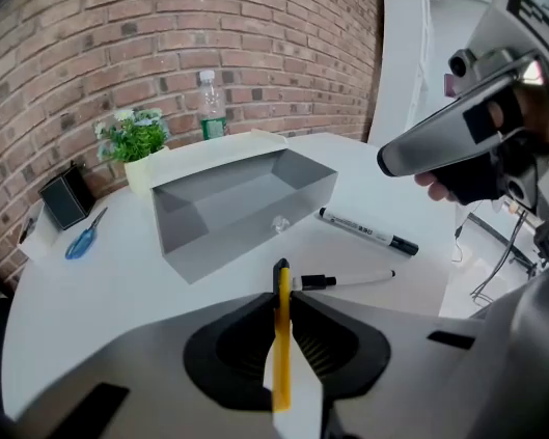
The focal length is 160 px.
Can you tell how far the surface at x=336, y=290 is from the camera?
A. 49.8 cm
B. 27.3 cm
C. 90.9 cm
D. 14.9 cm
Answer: D
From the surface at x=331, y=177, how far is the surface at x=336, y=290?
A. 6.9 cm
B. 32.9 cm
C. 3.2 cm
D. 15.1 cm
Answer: D
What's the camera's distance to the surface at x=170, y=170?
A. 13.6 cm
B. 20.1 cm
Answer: B
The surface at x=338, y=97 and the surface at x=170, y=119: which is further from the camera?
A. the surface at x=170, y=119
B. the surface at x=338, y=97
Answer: B
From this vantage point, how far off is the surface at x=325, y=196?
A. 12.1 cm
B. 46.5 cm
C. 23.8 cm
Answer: C
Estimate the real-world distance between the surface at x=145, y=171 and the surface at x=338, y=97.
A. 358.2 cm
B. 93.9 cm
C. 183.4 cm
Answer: B
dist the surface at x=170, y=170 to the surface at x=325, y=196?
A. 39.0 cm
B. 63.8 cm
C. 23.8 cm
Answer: C
